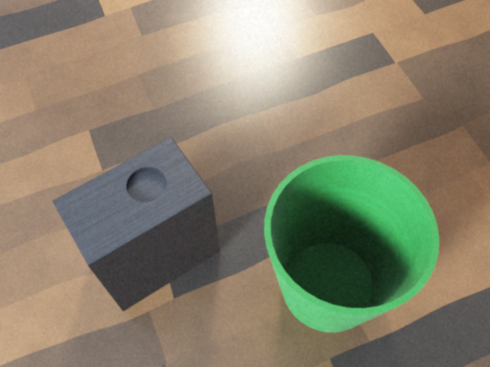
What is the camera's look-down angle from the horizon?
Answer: 61 degrees
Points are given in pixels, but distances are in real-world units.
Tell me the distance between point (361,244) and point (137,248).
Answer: 13.5 cm
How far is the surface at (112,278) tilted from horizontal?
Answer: 90 degrees
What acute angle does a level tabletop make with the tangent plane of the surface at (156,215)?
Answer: 0 degrees
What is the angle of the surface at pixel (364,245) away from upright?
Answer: 9 degrees
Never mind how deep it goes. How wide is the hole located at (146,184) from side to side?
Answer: 2.0 cm
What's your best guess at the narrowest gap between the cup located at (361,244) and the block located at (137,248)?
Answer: 2.9 cm
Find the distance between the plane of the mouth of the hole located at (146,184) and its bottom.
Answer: 0.4 cm
